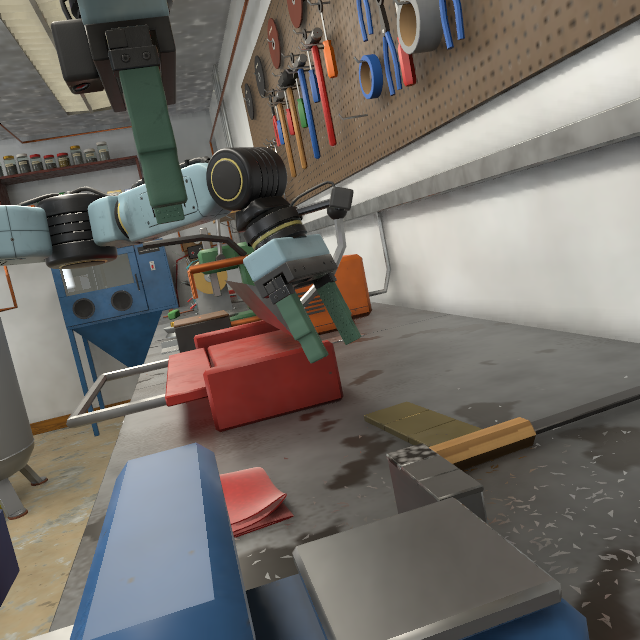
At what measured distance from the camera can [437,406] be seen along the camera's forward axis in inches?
27.86

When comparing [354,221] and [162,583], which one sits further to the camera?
[354,221]

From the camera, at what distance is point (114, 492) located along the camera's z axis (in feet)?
0.697

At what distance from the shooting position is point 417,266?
1.492 metres

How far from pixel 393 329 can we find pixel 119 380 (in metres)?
4.346

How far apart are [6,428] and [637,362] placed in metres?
3.307

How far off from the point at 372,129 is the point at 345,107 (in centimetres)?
20.9

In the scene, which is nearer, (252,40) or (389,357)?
(389,357)

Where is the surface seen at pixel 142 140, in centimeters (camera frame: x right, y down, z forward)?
(-9.7, -9.8, 32.3)

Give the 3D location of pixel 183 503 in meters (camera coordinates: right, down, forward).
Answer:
(-0.041, 0.056, 0.179)

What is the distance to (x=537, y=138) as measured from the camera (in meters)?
0.875

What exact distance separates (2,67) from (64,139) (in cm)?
160.1

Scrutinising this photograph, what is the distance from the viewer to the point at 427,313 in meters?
1.435

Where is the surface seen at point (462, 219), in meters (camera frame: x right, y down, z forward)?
(0.293, -0.207, 1.212)

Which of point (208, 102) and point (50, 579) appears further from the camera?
point (208, 102)

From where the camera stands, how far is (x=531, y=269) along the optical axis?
101.6 centimetres

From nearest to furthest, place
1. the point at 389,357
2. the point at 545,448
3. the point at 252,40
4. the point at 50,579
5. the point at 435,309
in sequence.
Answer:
the point at 545,448 < the point at 389,357 < the point at 435,309 < the point at 50,579 < the point at 252,40

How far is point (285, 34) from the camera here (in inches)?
84.40

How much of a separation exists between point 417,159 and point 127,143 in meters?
4.279

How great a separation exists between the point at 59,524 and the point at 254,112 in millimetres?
2318

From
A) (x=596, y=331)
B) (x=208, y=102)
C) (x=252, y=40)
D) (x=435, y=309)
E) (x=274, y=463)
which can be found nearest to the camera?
(x=274, y=463)

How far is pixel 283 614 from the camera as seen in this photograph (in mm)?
198

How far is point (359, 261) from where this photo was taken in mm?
1572
